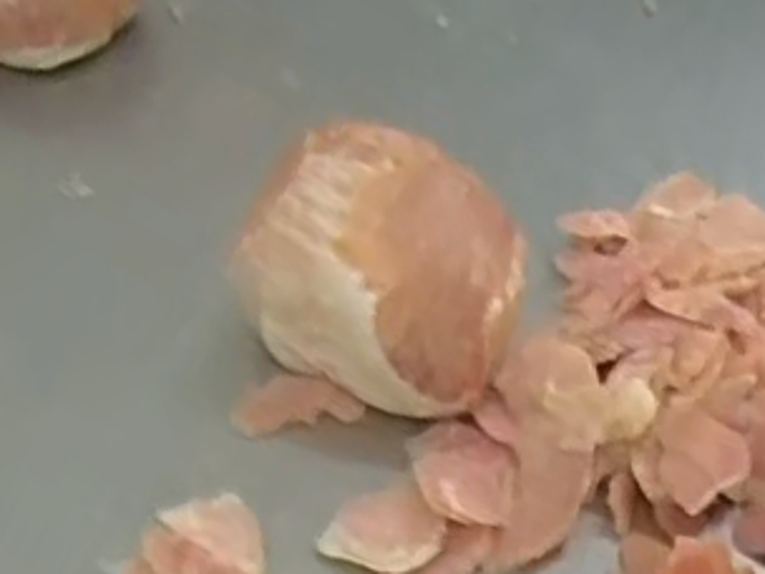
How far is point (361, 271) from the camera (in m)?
0.62
